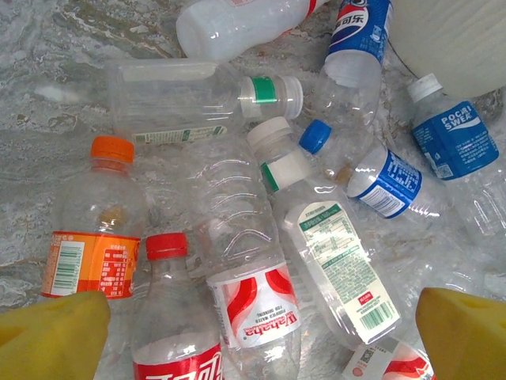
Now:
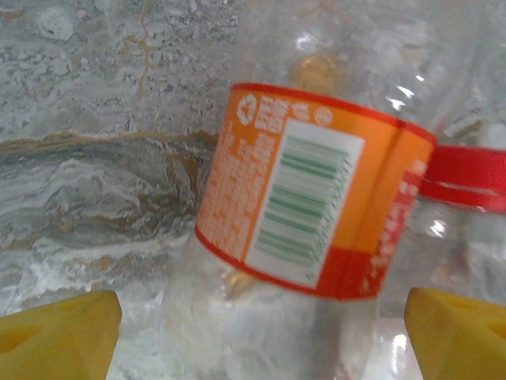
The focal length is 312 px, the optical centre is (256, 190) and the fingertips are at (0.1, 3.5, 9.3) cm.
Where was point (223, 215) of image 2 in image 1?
[45, 280]
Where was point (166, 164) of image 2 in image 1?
[39, 271]
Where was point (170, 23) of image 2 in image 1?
[38, 209]
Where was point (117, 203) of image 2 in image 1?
[13, 296]
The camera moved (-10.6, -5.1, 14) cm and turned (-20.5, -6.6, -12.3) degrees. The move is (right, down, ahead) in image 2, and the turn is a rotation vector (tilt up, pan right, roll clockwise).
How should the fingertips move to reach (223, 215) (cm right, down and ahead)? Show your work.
Same point in image 1: (45, 280)
Lens distortion: small
Corrected for the turn = (45, 280) rotated by (20.5, 6.6, 12.3) degrees = (94, 125)
Disparity in x = 94 - 223 = -129 px
Pixels from centre = 94 - 256 = -162 px
Depth = (focal length * move right - pixels from centre * move ahead) / disparity = (312 * (-10.6) - (-162) * 14) / (-129) = (-3307.2 - (-2268)) / (-129) = -1039.2 / (-129) = 8.1 cm
Right of the camera = (x - centre x) * depth / focal length = (223 - 256) * 8.1 / 312 = -0.9 cm
Down from the camera = (y - centre y) * depth / focal length = (215 - 190) * 8.1 / 312 = 0.6 cm
Offset = (right, down, depth) - fingertips = (-0.9, 0.6, 8.1) - (0.1, 3.5, 9.3) = (-1.0, -2.9, -1.2) cm
Is that point where the fingertips would close? no
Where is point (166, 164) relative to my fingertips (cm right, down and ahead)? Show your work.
Same point in image 1: (39, 271)
Lens distortion: too large to triangulate
Depth ~ 11.5 cm
Right of the camera = (x - centre x) * depth / focal length = (166 - 256) * 11.5 / 312 = -3.3 cm
Down from the camera = (y - centre y) * depth / focal length = (164 - 190) * 11.5 / 312 = -1.0 cm
Offset = (right, down, depth) - fingertips = (-3.3, -1.0, 11.5) - (0.1, 3.5, 9.3) = (-3.4, -4.5, 2.2) cm
Is that point where the fingertips would close? no
